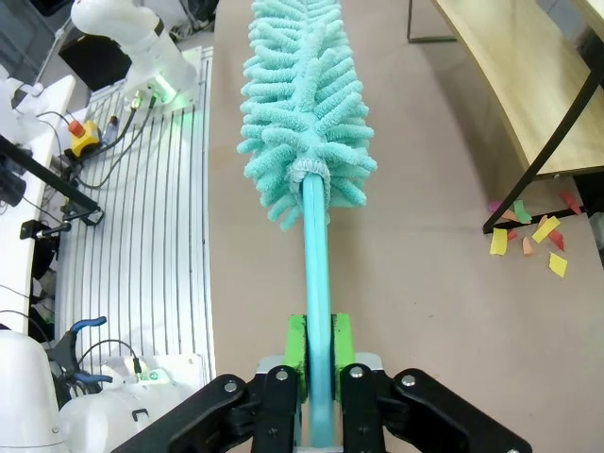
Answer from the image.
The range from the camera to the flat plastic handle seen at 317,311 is 13.4 centimeters.
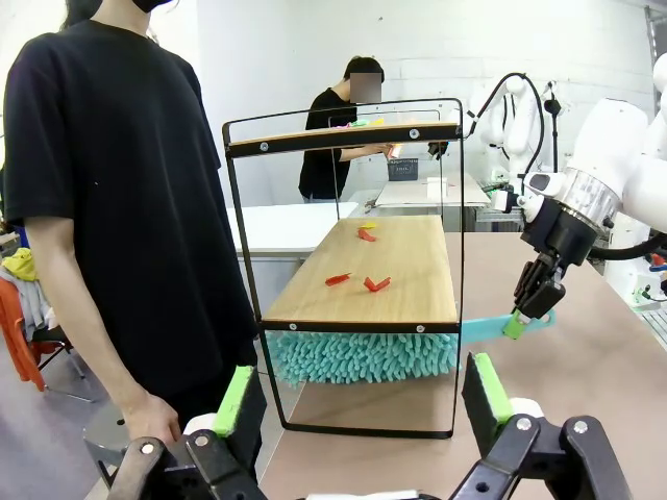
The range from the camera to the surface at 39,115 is 31.2 centimeters.
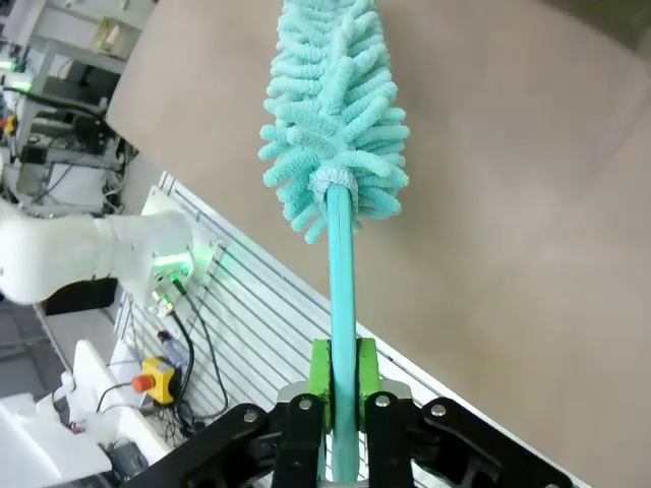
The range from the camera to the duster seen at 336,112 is 15.4 centimeters.
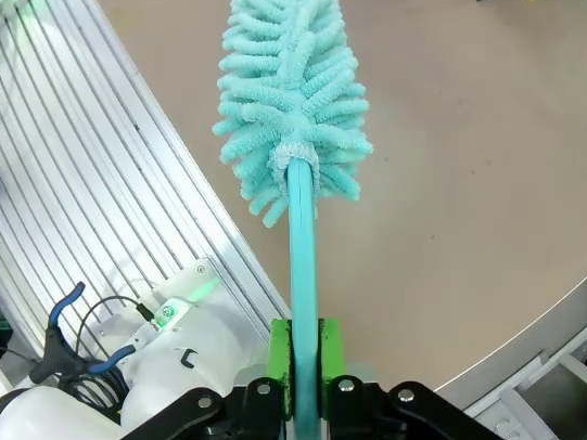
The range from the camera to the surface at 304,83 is 15.6 centimeters.
